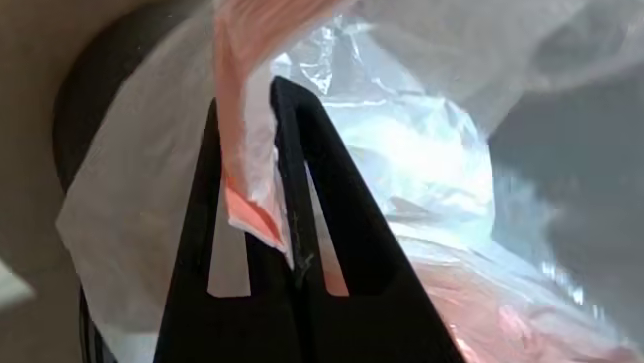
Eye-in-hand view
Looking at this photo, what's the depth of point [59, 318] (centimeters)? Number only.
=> 49.3
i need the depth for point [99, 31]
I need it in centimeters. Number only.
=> 45.3
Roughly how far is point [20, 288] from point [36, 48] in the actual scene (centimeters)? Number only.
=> 18.2
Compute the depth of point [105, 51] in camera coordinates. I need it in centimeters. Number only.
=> 43.8
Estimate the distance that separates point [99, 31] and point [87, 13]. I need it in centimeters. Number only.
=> 1.6
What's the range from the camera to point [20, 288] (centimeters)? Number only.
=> 47.1
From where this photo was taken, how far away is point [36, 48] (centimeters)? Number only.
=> 43.4
